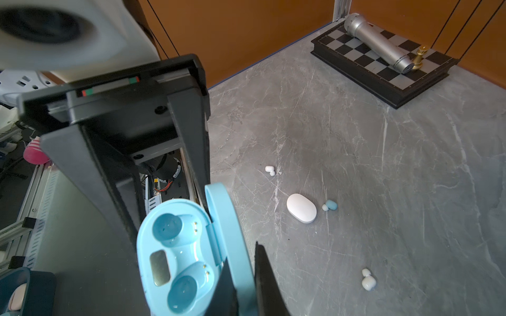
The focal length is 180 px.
Query: As viewed from the wrist camera, by how much is the case near x=175, y=246 above or below the gripper's line in cm?
Result: 0.5 up
Query: Q: lateral offset of the case near x=175, y=246 from the end effector's fingertips. Give it in cm.
Result: 3.9 to the left
